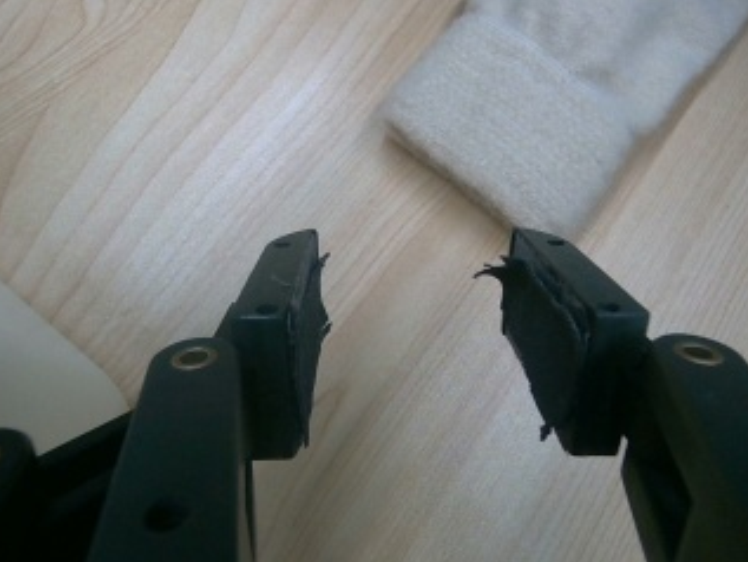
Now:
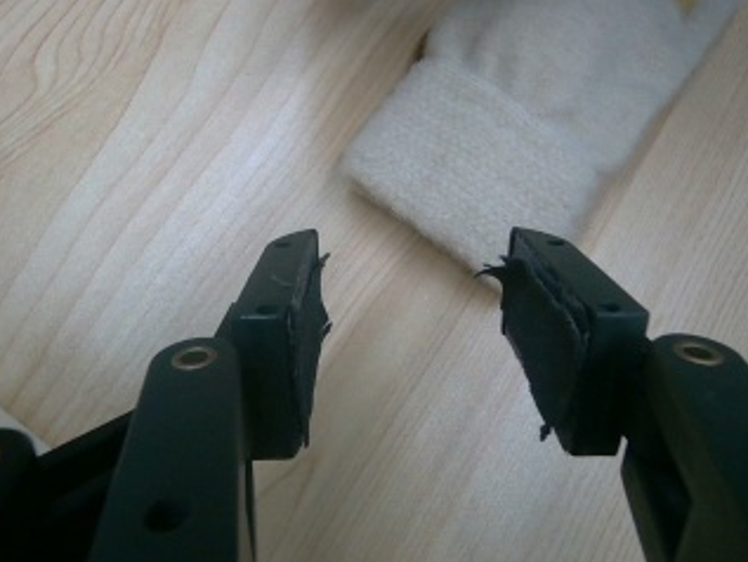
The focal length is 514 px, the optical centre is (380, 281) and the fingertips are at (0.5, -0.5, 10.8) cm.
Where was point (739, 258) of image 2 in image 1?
out of view
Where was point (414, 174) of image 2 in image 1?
[452, 122]
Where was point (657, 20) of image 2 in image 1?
out of view
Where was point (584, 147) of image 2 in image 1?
[618, 106]
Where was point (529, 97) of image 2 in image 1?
[568, 55]
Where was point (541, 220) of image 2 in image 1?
[574, 173]
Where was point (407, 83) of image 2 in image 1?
[449, 36]
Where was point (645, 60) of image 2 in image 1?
[682, 28]
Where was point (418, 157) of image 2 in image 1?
[457, 105]
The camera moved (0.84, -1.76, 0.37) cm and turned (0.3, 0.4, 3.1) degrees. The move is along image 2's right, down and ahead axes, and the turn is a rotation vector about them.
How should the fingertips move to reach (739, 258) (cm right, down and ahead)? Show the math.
Match in image 1: out of view, so can't triangulate
Depth by eye ≈ 18.2 cm
Right of the camera ≈ 12.9 cm
Down from the camera ≈ -0.8 cm
Offset = (right, down, depth) − fingertips = (12.9, -0.8, 18.2) − (0.5, -0.5, 10.8) = (12.4, -0.3, 7.4) cm
Between the fingers? no
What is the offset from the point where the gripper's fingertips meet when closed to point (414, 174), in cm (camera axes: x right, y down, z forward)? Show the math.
Match in image 1: (452, 122)
Lens distortion: small
Without the rotation = (452, 122) rotated by (-0.3, -0.4, -3.1) degrees = (440, 122)
Disparity in y = 122 − 174 = -52 px
Pixels from centre = 122 − 281 = -159 px
Depth = (focal length × move down − pixels from centre × move ahead) ÷ disparity = (514 × (-1.76) − (-159) × 0.37) ÷ (-52) = (-904.64 − (-58.83)) ÷ (-52) = -845.81 ÷ (-52) = 16.3 cm
Right of the camera = (x − centre x) × depth ÷ focal length = (414 − 380) × 16.3 ÷ 514 = 1.1 cm
Down from the camera = (y − centre y) × depth ÷ focal length = (174 − 281) × 16.3 ÷ 514 = -3.4 cm
Offset = (right, down, depth) − fingertips = (1.1, -3.4, 16.3) − (0.5, -0.5, 10.8) = (0.6, -2.9, 5.5) cm
Between the fingers? no
